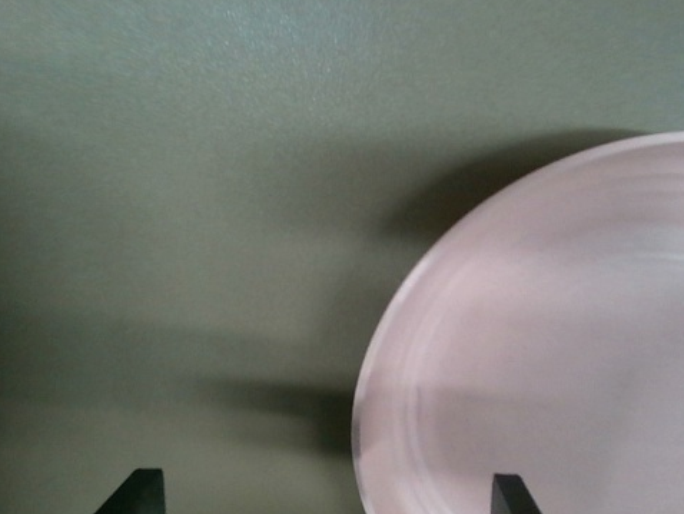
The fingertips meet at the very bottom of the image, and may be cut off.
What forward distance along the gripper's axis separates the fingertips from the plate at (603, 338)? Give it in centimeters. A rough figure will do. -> 4 centimeters.
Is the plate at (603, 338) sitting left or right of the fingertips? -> Right.
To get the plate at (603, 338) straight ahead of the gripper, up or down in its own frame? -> Up.
